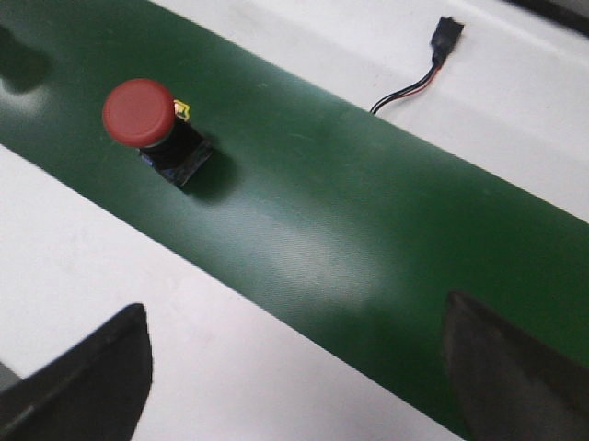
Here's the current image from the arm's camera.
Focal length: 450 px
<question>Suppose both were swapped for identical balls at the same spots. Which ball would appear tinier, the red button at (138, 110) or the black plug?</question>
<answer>The black plug</answer>
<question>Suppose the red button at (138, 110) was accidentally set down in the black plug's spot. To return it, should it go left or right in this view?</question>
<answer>Left</answer>
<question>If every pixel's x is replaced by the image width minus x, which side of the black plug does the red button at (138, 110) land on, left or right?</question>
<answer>Right</answer>
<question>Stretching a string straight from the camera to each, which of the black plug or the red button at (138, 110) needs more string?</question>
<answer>The black plug</answer>
